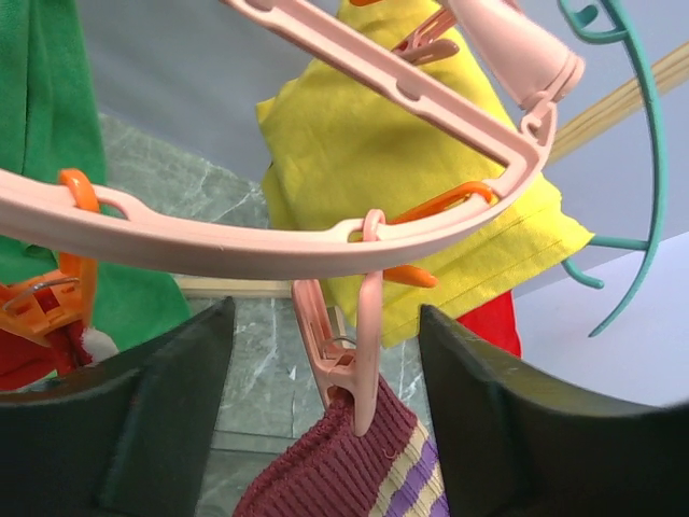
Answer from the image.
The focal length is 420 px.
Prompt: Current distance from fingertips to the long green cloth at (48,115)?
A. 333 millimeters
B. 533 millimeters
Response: A

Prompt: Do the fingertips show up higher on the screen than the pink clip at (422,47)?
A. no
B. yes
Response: A

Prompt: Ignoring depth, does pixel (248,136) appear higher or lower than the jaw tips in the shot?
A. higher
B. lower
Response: A

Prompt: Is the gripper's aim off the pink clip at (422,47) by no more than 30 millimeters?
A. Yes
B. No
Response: B

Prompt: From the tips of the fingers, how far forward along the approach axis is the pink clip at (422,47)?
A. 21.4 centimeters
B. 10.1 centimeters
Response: A

